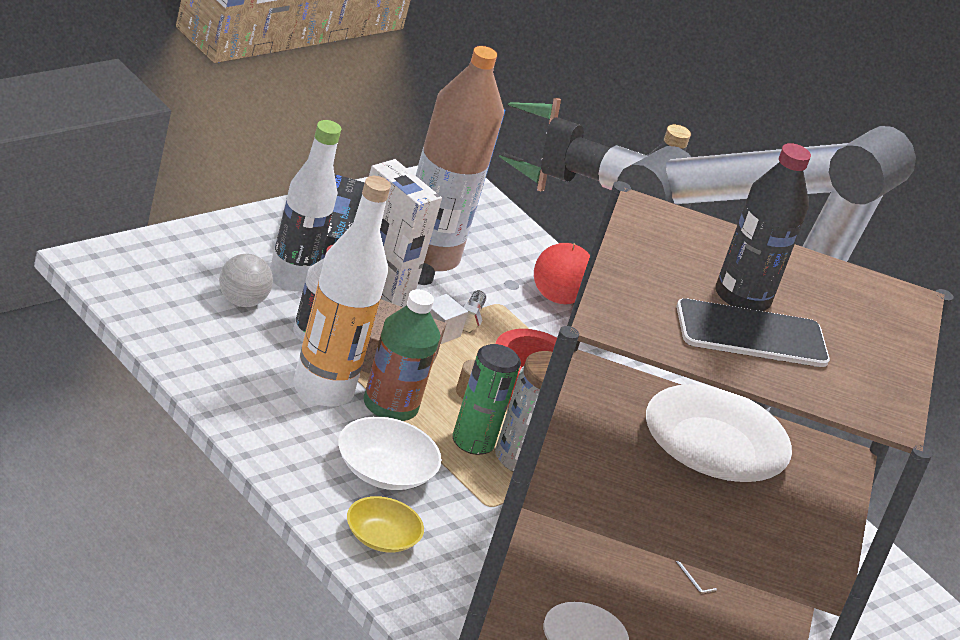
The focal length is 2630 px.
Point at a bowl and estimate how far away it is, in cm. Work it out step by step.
Location: (389, 453)
Endpoints: (341, 453), (439, 453)
Apparent span = 439 − 341 = 98 px
Actual span ≈ 11.6 cm
Distance from the camera = focal length × actual span / apparent span = 2630 × 11.6 / 98 = 311.3 cm
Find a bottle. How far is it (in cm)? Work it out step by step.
Location: (345, 305)
Endpoints: (318, 282), (379, 298)
Apparent span = √((379 − 318)² + (298 − 282)²) = 63 px
Actual span ≈ 7.5 cm
Distance from the camera = focal length × actual span / apparent span = 2630 × 7.5 / 63 = 313.1 cm
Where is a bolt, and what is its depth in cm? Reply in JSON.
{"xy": [474, 310], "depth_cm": 333.9}
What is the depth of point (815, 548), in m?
2.787
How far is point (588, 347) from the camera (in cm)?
339.5
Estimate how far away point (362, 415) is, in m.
3.163
